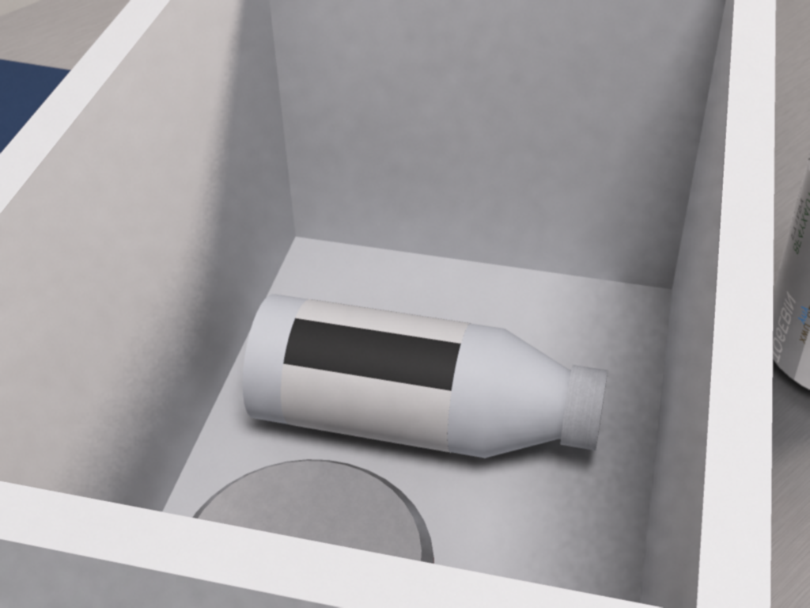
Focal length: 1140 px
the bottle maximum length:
0.132 m
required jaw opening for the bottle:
0.048 m
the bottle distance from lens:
0.412 m
